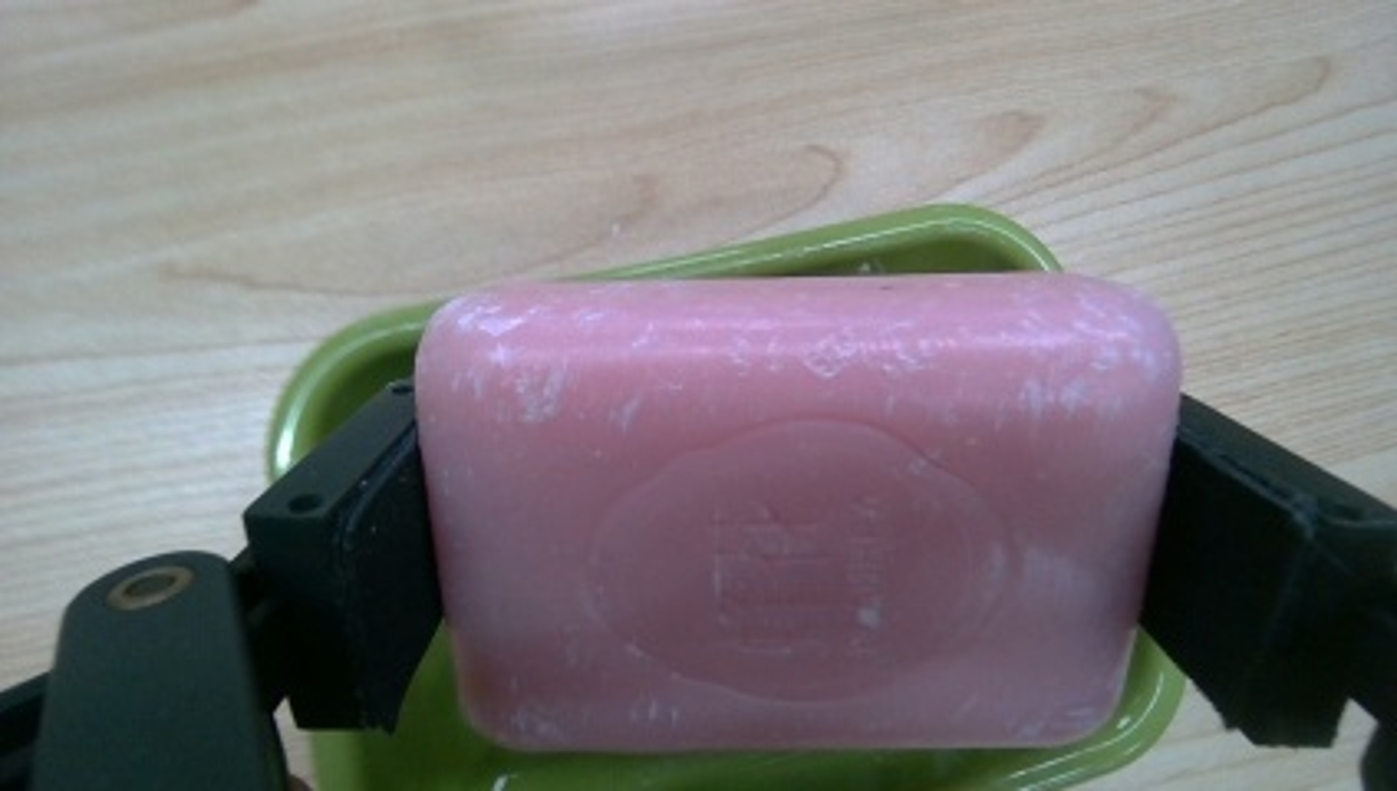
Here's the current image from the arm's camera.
Length of the pink soap bar (longest side)? Report lengths in mm.
=> 76 mm
